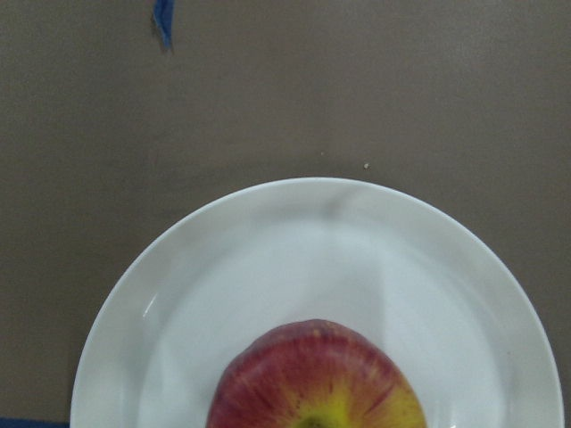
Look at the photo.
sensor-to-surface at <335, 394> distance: 11.8 centimetres
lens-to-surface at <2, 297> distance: 17.6 centimetres
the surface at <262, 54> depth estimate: 18.6 centimetres
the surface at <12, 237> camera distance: 17.8 centimetres
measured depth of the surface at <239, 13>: 18.8 centimetres
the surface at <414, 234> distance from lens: 17.1 centimetres
